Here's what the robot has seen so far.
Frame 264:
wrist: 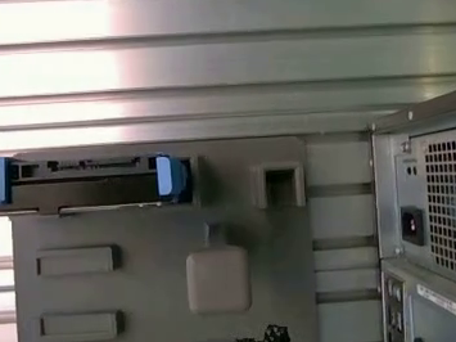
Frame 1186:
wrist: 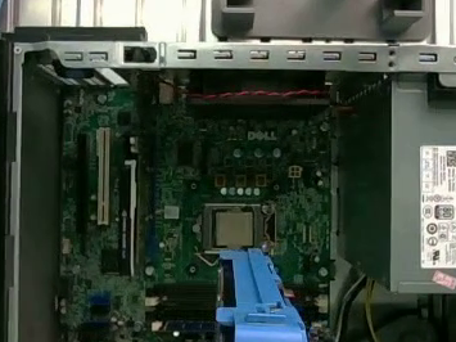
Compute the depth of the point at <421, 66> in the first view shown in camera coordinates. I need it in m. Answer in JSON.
{"answer_m": 0.386}
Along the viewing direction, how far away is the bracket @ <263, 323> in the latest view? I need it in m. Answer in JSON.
{"answer_m": 0.145}
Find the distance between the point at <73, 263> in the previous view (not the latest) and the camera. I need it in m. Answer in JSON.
{"answer_m": 0.362}
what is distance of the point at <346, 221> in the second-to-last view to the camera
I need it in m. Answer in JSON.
{"answer_m": 0.382}
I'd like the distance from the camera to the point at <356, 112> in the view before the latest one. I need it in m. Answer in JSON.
{"answer_m": 0.384}
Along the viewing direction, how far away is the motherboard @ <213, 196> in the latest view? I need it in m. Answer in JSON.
{"answer_m": 0.459}
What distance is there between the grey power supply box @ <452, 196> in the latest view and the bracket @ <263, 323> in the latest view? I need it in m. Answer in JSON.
{"answer_m": 0.223}
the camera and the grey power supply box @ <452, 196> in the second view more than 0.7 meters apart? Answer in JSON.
{"answer": false}
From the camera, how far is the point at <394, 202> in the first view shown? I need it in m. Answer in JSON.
{"answer_m": 0.369}
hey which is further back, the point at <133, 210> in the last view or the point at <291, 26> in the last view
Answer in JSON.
{"answer": "point at <291, 26> in the last view"}
